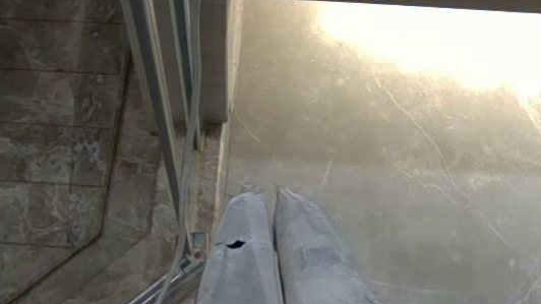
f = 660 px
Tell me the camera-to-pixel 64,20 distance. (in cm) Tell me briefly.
Close to 91 cm.
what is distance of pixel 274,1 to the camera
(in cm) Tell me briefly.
Somewhere near 96 cm.
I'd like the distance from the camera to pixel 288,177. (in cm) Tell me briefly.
84 cm or so.
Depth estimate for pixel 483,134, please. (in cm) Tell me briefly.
It's about 88 cm away.
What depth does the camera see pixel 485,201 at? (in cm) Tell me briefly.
Estimated at 84 cm.
